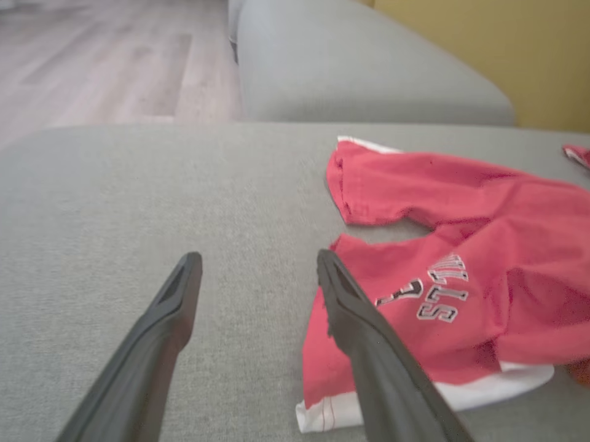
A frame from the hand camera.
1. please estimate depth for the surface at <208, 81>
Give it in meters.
Approximately 1.441 m
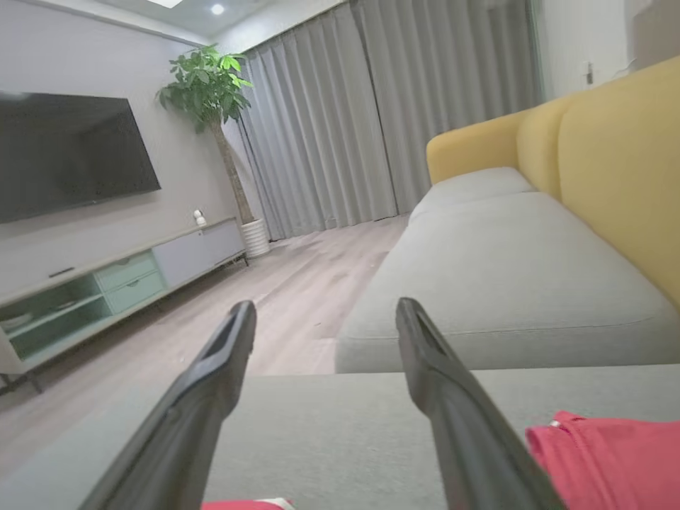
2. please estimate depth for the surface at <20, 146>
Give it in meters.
Approximately 1.975 m
